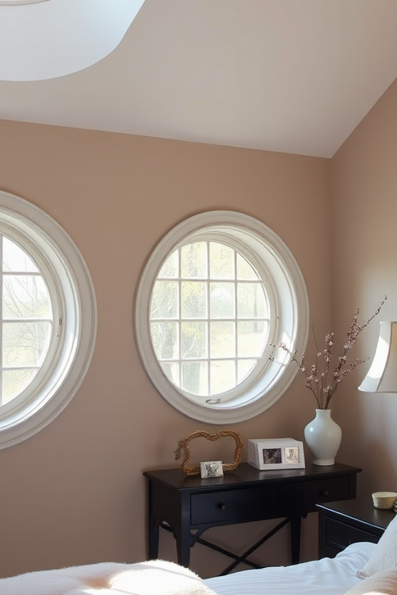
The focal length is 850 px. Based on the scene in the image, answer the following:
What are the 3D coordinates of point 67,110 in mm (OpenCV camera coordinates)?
(-565, -812, 3685)

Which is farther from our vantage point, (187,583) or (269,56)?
(269,56)

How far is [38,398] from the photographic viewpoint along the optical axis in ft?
12.4

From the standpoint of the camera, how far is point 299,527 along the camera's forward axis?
13.4ft

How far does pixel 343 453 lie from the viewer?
14.2ft

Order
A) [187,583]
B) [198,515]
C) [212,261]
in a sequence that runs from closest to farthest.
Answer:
[187,583]
[198,515]
[212,261]

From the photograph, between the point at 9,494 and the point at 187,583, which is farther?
the point at 9,494

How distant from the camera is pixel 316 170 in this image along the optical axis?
4.41 m

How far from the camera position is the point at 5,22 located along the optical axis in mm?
3477

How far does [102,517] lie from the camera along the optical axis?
378 centimetres

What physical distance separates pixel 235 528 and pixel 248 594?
1.62 metres

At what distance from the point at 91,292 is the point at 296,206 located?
4.00 ft

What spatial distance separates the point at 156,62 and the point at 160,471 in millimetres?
1807

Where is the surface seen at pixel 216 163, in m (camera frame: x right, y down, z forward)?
(0.09, -0.66, 4.14)

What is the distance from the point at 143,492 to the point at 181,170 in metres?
1.52

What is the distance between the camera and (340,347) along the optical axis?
4321 mm

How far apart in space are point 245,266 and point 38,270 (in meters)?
1.10

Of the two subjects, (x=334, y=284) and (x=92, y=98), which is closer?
(x=92, y=98)

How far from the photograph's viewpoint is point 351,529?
334cm

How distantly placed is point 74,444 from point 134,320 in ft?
2.01

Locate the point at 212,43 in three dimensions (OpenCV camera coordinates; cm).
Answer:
(6, -107, 356)

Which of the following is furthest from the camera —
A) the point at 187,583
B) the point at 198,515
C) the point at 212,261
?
the point at 212,261

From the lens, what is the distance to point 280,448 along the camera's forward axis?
155 inches
